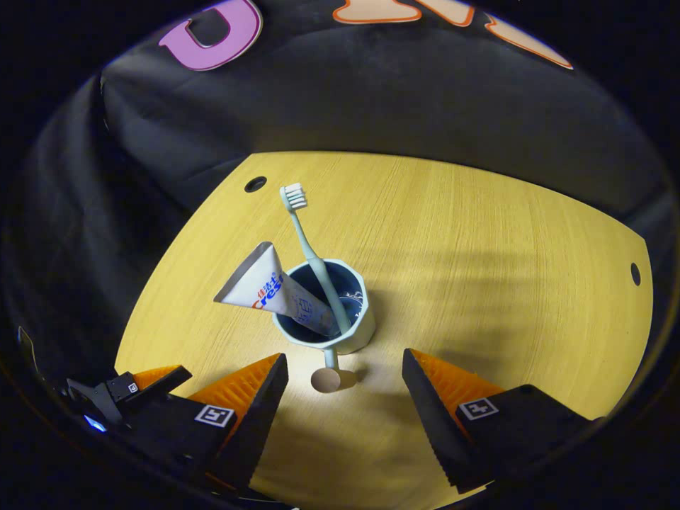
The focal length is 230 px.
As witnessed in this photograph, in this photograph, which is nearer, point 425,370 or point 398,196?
point 425,370

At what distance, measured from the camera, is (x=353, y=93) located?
0.895 feet

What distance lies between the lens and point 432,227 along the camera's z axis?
0.262 metres

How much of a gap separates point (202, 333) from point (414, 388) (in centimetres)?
27.0

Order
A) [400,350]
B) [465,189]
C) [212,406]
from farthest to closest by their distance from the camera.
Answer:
[465,189] > [400,350] > [212,406]

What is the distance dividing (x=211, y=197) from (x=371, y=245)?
37.3 centimetres

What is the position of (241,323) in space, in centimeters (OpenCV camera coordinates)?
(-11.9, 9.2, 24.4)

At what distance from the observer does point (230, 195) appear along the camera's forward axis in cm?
40.3

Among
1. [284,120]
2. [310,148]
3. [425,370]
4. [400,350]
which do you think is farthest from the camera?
[310,148]

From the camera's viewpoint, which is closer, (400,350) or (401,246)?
(400,350)

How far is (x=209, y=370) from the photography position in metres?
0.216

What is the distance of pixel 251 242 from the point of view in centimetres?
31.4

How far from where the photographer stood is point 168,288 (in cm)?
30.6

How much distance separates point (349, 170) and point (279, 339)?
0.310m

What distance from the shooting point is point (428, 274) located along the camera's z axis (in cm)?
23.0

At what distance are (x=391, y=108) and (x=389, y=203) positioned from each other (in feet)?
0.605

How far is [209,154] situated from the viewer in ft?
1.553

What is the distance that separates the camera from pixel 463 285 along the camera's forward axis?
213 millimetres

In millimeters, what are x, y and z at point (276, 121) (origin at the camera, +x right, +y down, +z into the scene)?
(-122, -294, 357)

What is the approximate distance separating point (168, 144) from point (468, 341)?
2.468 feet

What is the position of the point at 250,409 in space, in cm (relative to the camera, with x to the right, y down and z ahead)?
(-3.9, 7.6, 7.1)

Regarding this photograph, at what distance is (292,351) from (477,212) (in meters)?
0.298

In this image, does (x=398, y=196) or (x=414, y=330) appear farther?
(x=398, y=196)
